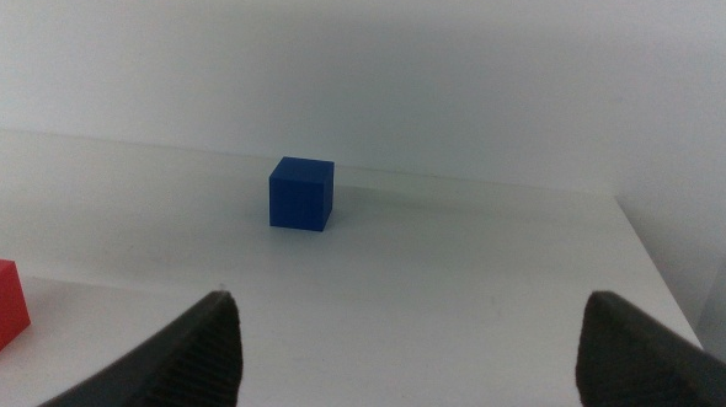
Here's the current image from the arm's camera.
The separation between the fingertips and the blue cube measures 38.9 cm.
